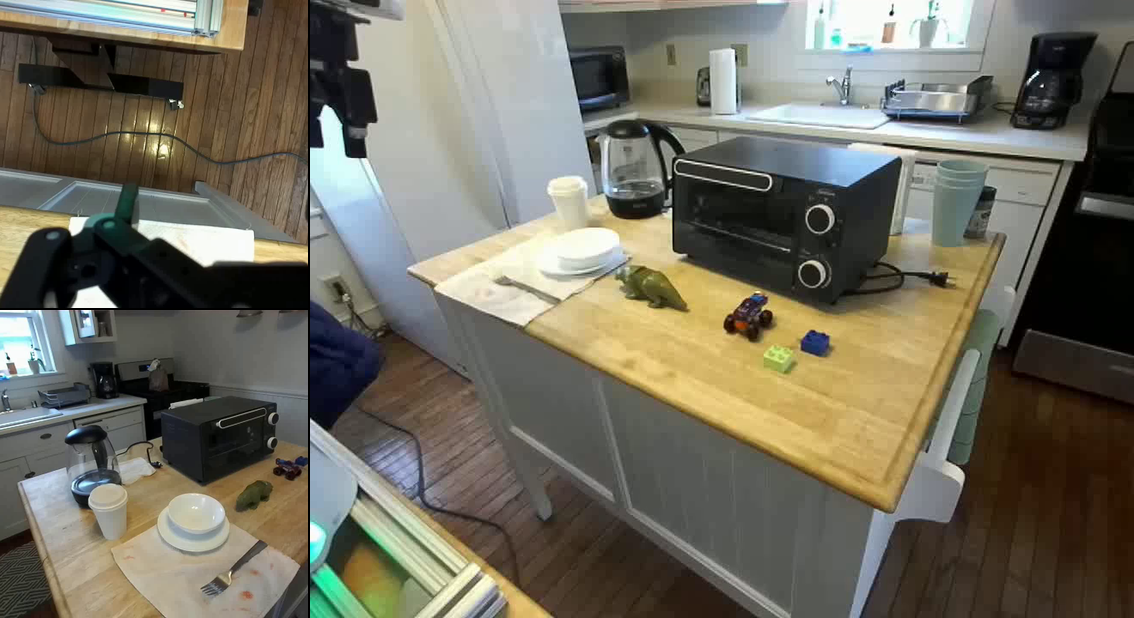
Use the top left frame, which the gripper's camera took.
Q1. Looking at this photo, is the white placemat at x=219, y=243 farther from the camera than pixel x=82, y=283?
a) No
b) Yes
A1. b) Yes

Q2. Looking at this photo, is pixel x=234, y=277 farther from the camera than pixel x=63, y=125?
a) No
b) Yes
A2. a) No

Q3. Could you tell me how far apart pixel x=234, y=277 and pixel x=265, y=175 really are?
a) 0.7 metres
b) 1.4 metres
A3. b) 1.4 metres

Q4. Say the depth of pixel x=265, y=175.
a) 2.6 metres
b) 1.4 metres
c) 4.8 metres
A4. b) 1.4 metres

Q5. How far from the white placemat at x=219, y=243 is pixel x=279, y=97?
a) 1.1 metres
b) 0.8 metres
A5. a) 1.1 metres

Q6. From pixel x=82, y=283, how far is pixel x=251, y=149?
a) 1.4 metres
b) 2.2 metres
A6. a) 1.4 metres

